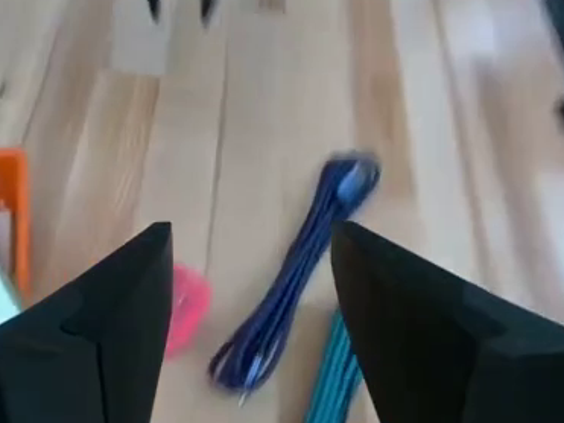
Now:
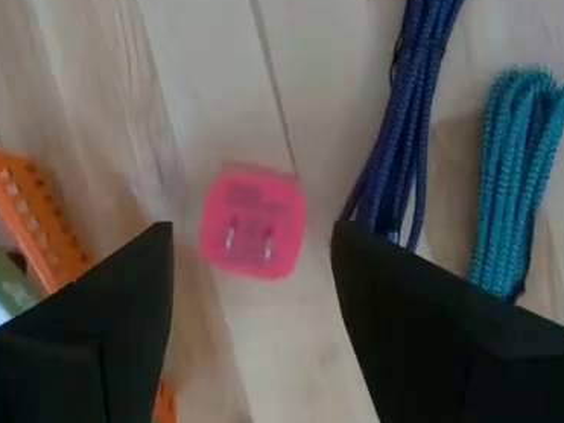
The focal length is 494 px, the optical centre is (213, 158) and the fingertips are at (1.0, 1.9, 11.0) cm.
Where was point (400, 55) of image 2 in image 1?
[292, 252]
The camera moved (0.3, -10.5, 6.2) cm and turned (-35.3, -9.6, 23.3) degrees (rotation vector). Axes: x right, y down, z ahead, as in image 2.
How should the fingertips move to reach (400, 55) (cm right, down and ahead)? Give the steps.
Same point in image 1: (292, 252)
Lens distortion: small
Without the rotation = (292, 252) rotated by (35.3, 9.6, -23.3) degrees = (360, -129)
Disparity in y = -129 - 55 = -184 px
Pixels from centre = -129 - 158 = -287 px
Depth = (focal length × move down - pixels from centre × move ahead) / disparity = (494 × (-10.5) - (-287) × 6.2) / (-184) = (-5187 - (-1779.4)) / (-184) = -3407.6 / (-184) = 18.5 cm
Right of the camera = (x - centre x) × depth / focal length = (400 - 213) × 18.5 / 494 = 7.0 cm
Down from the camera = (y - centre y) × depth / focal length = (55 - 158) × 18.5 / 494 = -3.9 cm
From the fingertips = (right, down, depth) - fingertips = (7.0, -3.9, 18.5) - (1.0, 1.9, 11.0) = (6.0, -5.8, 7.5) cm
Would closing now pinch that exact spot? no
